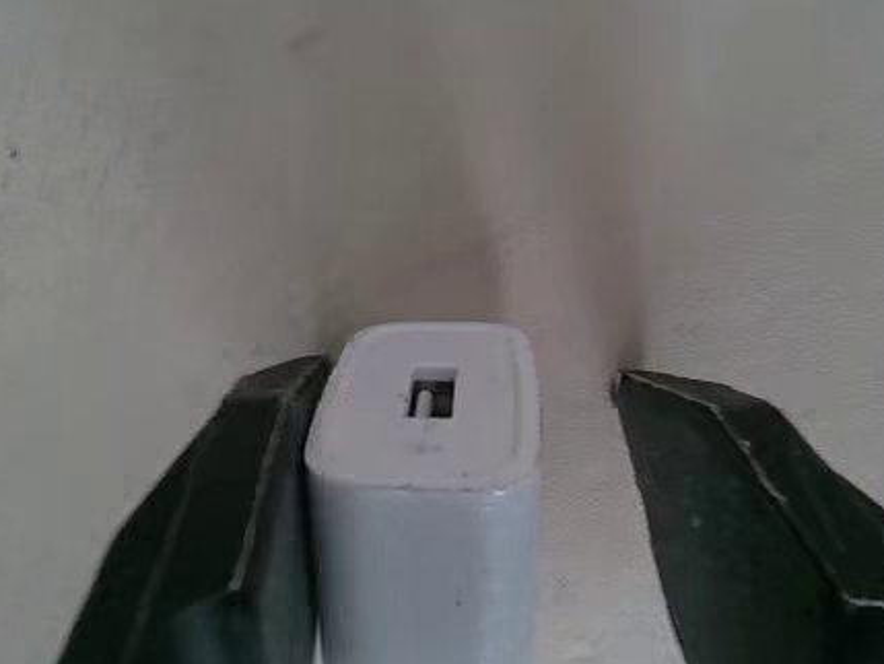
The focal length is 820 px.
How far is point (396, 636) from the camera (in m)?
0.08
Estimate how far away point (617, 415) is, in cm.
10.9
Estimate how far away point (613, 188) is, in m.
0.10
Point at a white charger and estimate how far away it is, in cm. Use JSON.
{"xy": [425, 473], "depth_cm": 7.6}
